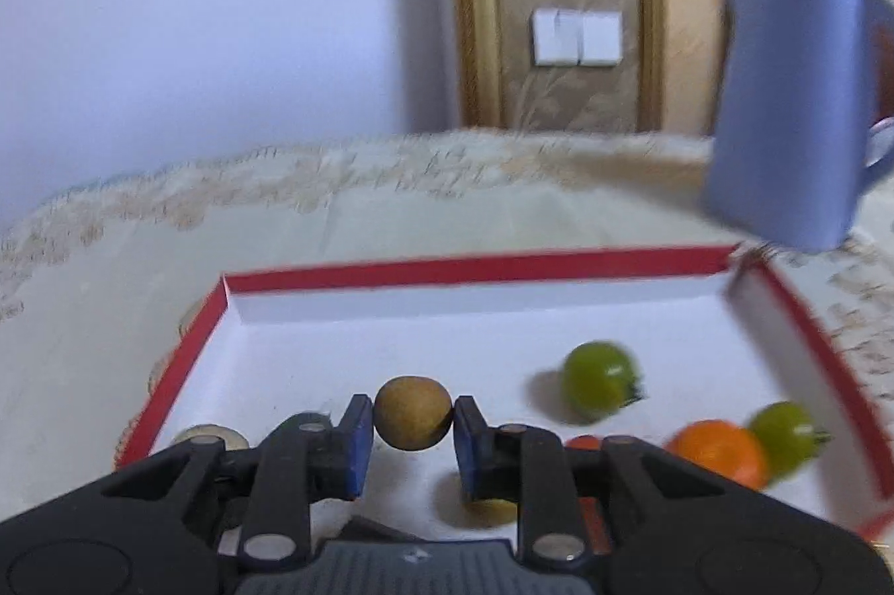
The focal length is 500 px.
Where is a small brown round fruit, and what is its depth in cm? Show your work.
Pixel: (412, 406)
Edge pixels: (412, 376), (412, 450)
Apparent size = 450 - 376 = 74 px
Actual size ≈ 2.3 cm
Distance from the camera = focal length × actual size / apparent size = 500 × 2.3 / 74 = 15.5 cm
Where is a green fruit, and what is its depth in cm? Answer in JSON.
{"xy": [599, 374], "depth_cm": 19.4}
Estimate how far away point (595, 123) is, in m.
0.835
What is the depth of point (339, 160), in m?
0.523
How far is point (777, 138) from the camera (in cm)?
29.2
